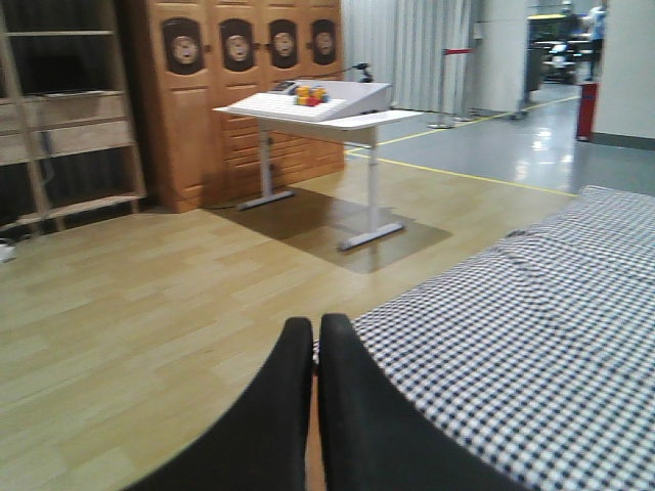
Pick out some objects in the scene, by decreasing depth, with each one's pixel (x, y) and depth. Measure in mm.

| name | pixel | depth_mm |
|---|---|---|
| wooden shelf | [111, 201] | 3201 |
| wooden cabinet | [192, 58] | 3131 |
| wooden shelf | [33, 218] | 2924 |
| white keyboard | [266, 104] | 2906 |
| colorful toy | [305, 95] | 2766 |
| checkered tablecloth | [534, 353] | 918 |

